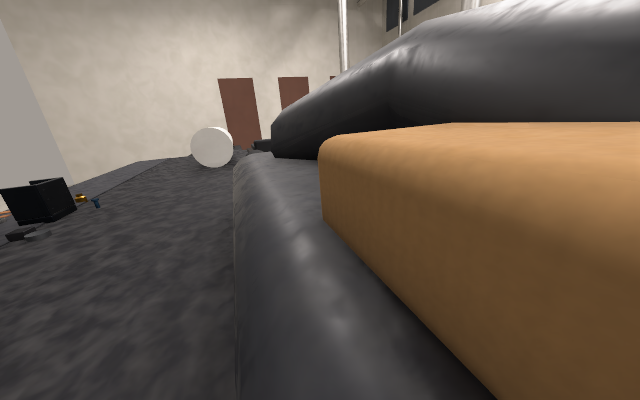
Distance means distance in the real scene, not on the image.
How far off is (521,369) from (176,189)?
4.995ft

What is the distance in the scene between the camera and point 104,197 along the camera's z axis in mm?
1261

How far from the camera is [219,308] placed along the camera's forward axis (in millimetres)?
423

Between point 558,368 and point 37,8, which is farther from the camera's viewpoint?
point 37,8

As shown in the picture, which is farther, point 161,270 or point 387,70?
point 161,270

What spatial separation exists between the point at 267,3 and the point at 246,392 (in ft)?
25.87

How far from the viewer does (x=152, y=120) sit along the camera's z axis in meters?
5.79

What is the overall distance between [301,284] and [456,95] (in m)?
0.25

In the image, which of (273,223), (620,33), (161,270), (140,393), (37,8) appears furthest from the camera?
(37,8)

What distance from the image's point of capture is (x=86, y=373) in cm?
32.6

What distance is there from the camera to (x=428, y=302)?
10.3 centimetres

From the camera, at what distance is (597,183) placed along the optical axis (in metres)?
0.05

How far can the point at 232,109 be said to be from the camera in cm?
631.7

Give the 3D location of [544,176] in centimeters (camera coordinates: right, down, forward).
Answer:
(6.0, -0.6, 6.2)

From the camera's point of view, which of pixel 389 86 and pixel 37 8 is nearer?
pixel 389 86

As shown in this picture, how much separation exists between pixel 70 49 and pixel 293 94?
495.7cm

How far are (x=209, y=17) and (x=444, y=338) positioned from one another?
300.60 inches

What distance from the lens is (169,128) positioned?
596.4 cm

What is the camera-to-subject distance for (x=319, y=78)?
688.9 cm

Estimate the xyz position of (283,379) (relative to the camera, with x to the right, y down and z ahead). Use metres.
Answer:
(-0.017, 0.084, 0.107)

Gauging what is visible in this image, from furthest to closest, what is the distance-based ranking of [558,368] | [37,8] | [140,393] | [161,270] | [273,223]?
1. [37,8]
2. [161,270]
3. [140,393]
4. [273,223]
5. [558,368]

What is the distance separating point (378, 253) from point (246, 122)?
7106mm

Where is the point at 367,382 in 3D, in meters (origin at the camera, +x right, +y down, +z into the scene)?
(0.019, 0.072, 0.090)
